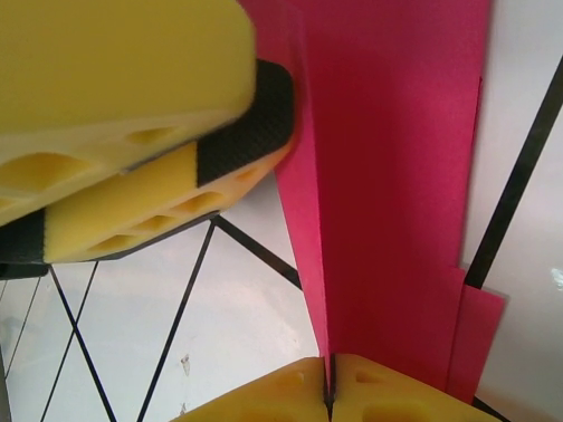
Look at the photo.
Is the paper at x=389, y=147 less than 86 mm away from the gripper tips or not? Return JSON.
=> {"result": true}
